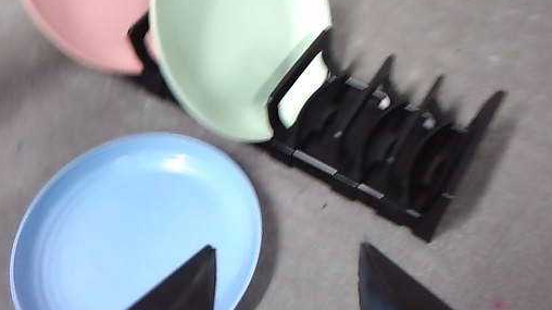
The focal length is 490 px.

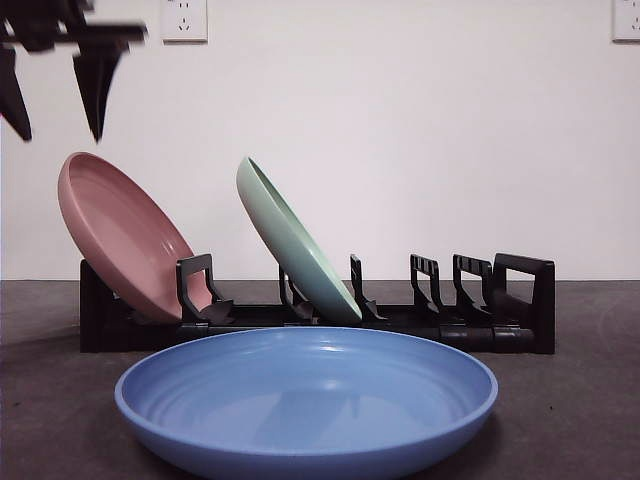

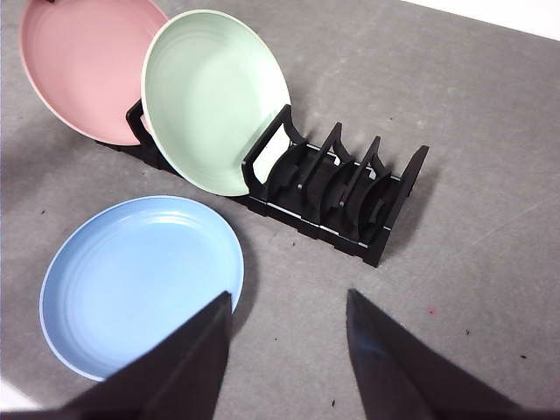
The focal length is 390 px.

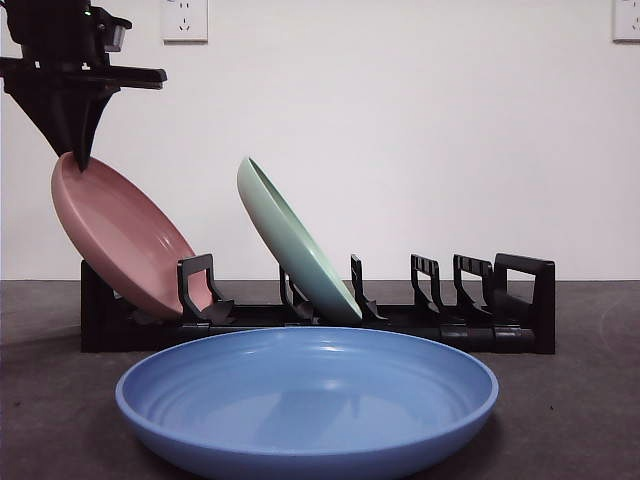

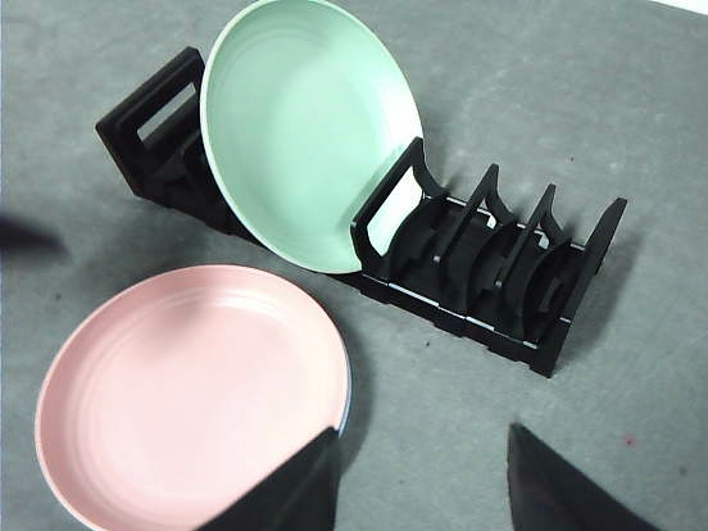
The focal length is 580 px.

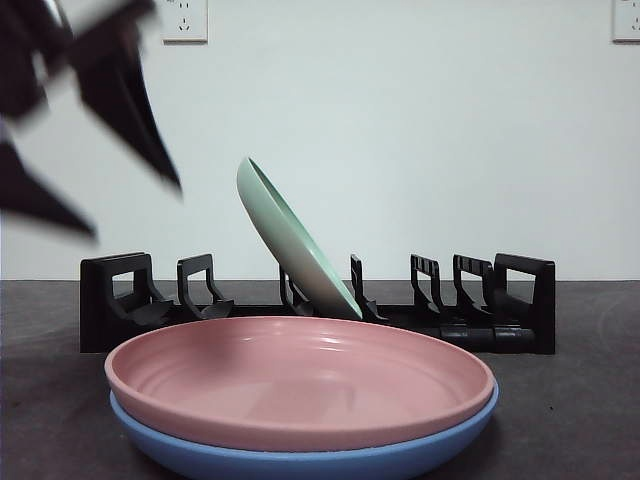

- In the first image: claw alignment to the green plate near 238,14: 0.043 m to the left, 0.018 m up
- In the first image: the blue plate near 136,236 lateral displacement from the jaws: 0.128 m to the left
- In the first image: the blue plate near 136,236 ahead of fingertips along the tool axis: 0.260 m
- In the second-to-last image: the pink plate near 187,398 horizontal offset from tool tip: 0.167 m to the left
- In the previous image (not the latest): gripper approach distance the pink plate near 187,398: 0.260 m
